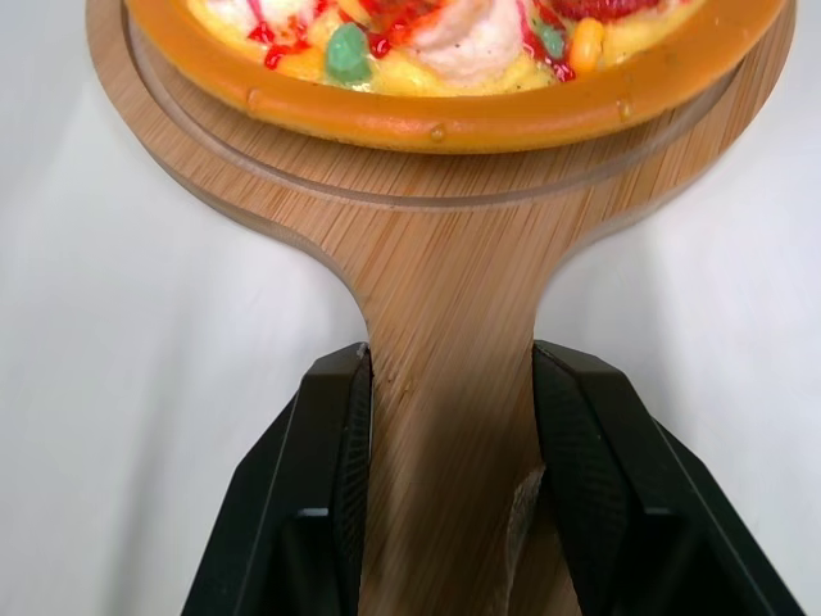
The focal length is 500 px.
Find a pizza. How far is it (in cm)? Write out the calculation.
Location: (400, 48)
Edges: (230, 48), (648, 48)
Size in the image = 648 - 230 = 418 px
True size ≈ 9.1 cm
Depth = focal length * true size / size in the image = 500 * 9.1 / 418 = 10.9 cm
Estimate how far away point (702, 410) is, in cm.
10.4
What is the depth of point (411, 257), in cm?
10.3
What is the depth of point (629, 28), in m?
0.107
